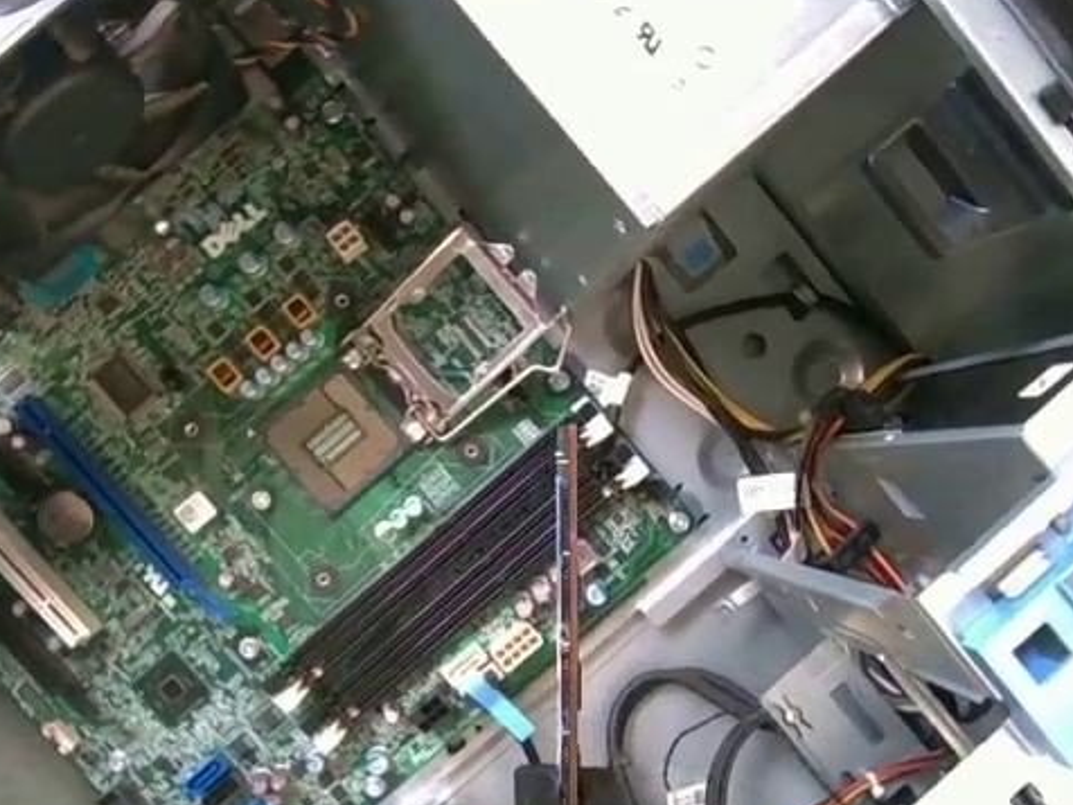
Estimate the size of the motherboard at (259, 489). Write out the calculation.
True size: about 24.8 cm
Edge pixels: (14, 698), (514, 274)
Size in the image = sqrt((514 - 14)^2 + (698 - 274)^2) = 656 px
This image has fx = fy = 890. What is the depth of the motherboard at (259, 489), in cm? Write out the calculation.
Depth = focal length * true size / size in the image = 890 * 24.8 / 656 = 33.6 cm
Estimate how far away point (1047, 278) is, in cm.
24.6
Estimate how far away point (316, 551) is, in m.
0.34
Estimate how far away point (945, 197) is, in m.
0.21
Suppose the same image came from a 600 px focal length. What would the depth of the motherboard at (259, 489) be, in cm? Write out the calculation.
Depth = focal length * true size / size in the image = 600 * 24.8 / 656 = 22.7 cm
